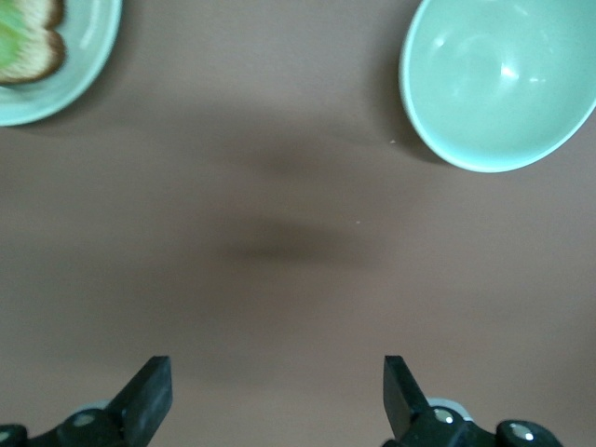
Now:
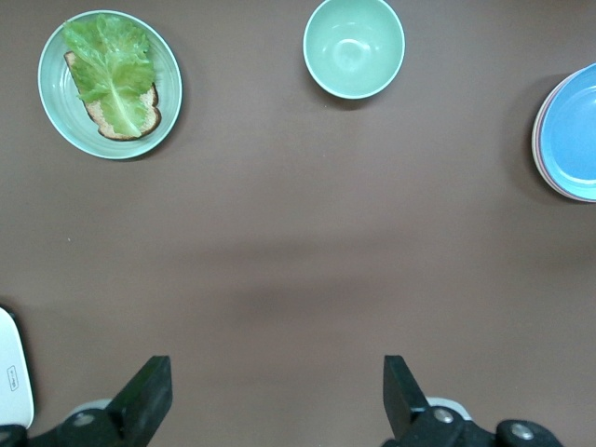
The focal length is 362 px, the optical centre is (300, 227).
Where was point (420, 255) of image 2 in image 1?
[433, 391]
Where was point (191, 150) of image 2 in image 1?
[119, 139]
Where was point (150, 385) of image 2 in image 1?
on the gripper
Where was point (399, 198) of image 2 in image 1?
[440, 316]
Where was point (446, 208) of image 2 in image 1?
[498, 344]
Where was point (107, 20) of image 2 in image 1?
out of view
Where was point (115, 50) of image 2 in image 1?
out of view
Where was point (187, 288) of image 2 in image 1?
[67, 352]
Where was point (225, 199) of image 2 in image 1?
[165, 242]
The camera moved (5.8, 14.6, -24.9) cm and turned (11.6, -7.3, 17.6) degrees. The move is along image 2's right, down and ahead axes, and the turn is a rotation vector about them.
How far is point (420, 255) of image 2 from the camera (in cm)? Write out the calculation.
Match in image 1: (433, 391)
Lens distortion: small
Without the rotation = (433, 391) rotated by (-11.6, 7.3, -17.6) degrees = (573, 437)
Shift in y = 437 - 255 = 182 px
Pixels from centre = 437 - 227 = 210 px
Depth = (focal length * move down - pixels from centre * move ahead) / shift = (362 * 14.6 - 210 * (-24.9)) / 182 = (5285.2 - (-5229)) / 182 = 10514.2 / 182 = 57.8 cm
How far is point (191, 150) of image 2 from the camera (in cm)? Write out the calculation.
Match in image 1: (119, 139)
Lens distortion: small
Without the rotation = (119, 139) rotated by (-11.6, 7.3, -17.6) degrees = (169, 263)
Shift in y = 263 - 150 = 113 px
Pixels from centre = 263 - 227 = 36 px
Depth = (focal length * move down - pixels from centre * move ahead) / shift = (362 * 14.6 - 36 * (-24.9)) / 113 = (5285.2 - (-896.4)) / 113 = 6181.6 / 113 = 54.7 cm
